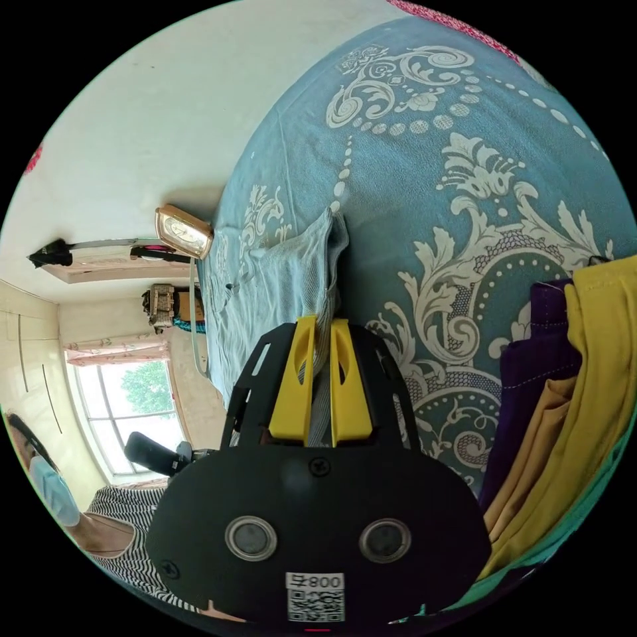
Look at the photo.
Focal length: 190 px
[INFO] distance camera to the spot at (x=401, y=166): 14 cm.
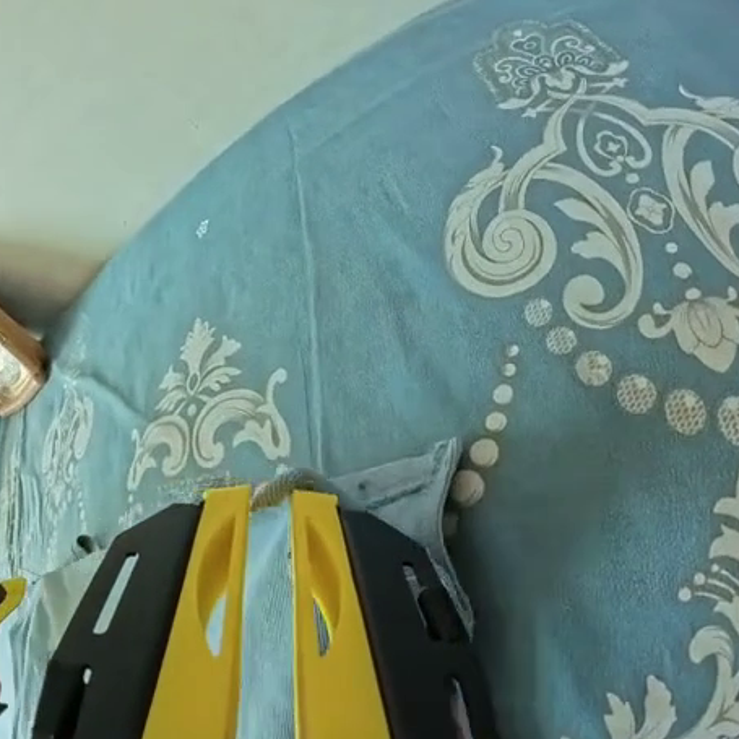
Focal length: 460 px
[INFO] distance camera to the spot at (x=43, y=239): 75 cm.
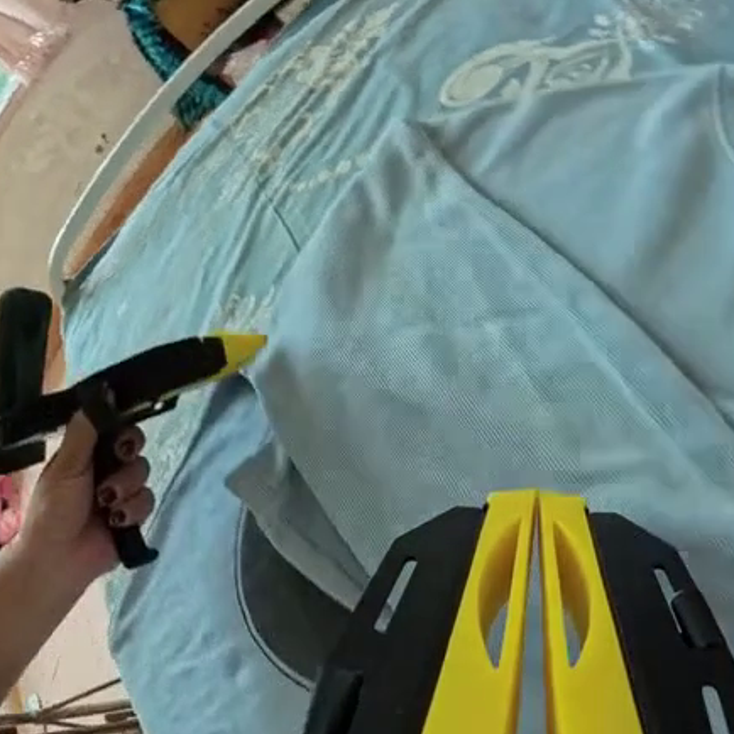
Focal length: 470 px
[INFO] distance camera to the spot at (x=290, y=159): 59 cm.
